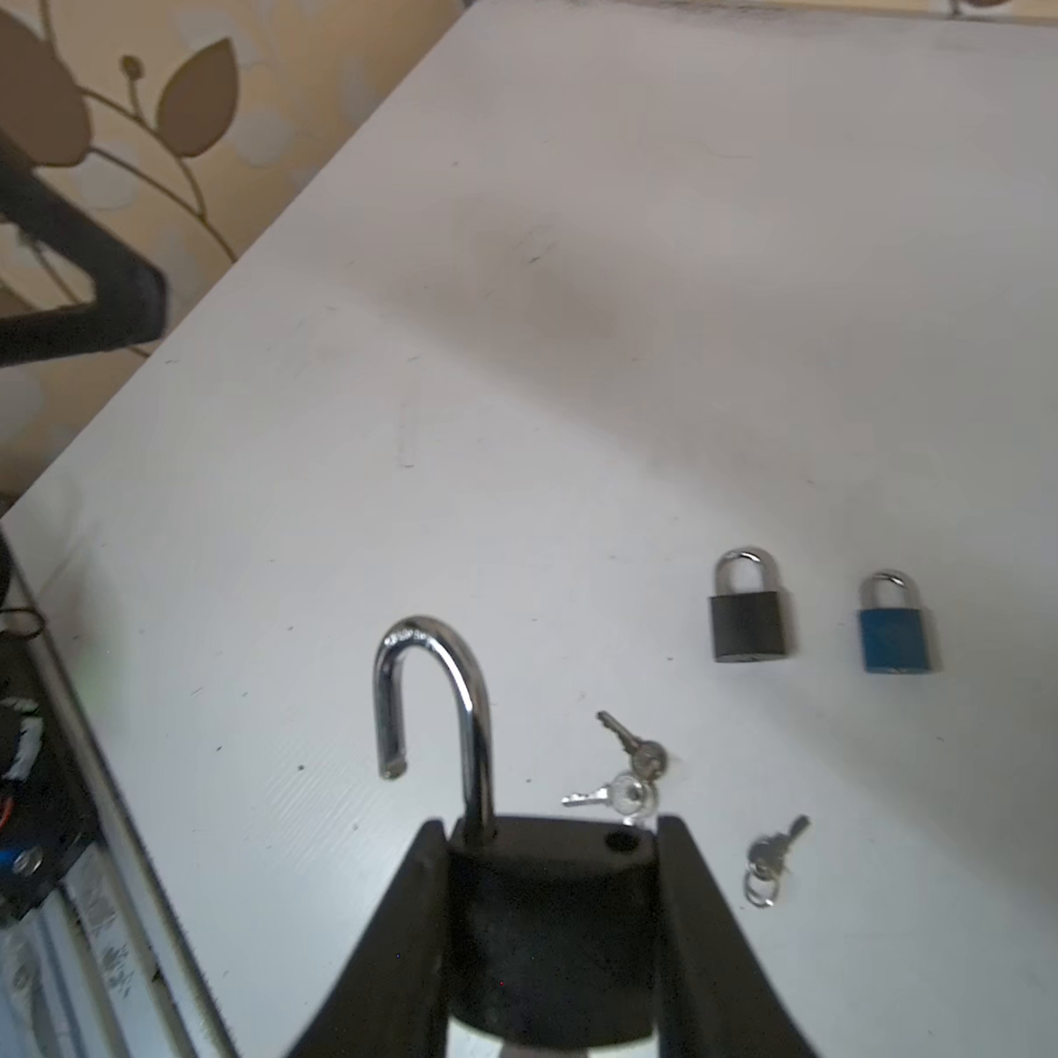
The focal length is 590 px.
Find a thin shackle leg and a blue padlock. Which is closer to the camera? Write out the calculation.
Thin shackle leg: pixel (477, 758), depth ≈ 9.4 cm
Blue padlock: pixel (895, 637), depth ≈ 25.1 cm
Comparison: 9.4 < 25.1
Closer: thin shackle leg
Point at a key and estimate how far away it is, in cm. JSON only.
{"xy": [648, 762], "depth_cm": 27.1}
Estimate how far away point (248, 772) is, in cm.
34.0
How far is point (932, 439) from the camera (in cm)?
29.0
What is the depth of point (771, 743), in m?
0.26
